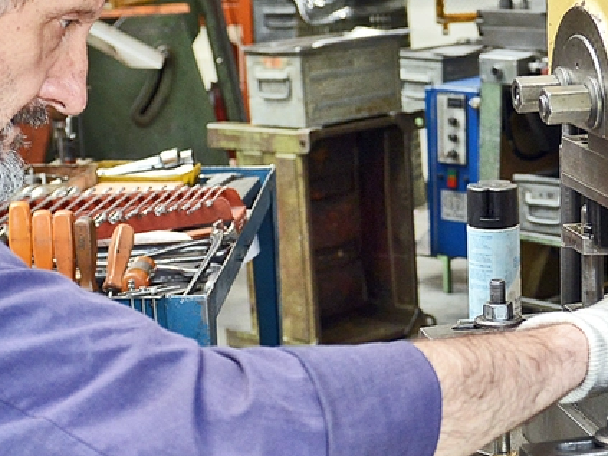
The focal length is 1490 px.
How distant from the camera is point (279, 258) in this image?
3497 millimetres

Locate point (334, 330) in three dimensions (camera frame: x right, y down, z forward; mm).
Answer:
(78, 263, 3853)

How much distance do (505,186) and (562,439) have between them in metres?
0.42

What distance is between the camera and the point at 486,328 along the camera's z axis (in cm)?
127

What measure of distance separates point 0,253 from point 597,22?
443mm

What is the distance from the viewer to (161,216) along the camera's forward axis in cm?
243

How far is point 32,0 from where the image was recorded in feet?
3.80

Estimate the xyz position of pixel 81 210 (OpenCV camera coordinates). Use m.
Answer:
(-0.36, -0.03, 2.50)

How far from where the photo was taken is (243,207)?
8.45 ft

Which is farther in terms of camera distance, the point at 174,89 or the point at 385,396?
the point at 174,89

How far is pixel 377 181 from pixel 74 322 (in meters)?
3.05

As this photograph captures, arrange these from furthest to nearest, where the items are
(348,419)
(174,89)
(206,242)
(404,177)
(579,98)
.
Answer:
(174,89) → (404,177) → (206,242) → (579,98) → (348,419)

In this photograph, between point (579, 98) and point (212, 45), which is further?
point (212, 45)

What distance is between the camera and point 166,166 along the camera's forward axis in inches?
114

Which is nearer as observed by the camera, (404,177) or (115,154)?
(404,177)

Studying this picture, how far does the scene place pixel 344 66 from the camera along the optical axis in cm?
362

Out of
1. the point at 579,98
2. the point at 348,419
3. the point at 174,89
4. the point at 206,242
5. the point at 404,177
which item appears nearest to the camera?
the point at 348,419

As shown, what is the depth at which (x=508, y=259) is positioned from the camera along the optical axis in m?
1.42

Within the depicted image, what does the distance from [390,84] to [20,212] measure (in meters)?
1.87

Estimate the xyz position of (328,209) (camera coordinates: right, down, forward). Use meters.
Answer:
(0.06, -0.05, 3.89)

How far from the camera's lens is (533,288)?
11.8 feet

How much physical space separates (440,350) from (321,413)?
4.5 inches

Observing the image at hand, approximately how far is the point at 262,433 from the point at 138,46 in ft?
11.3
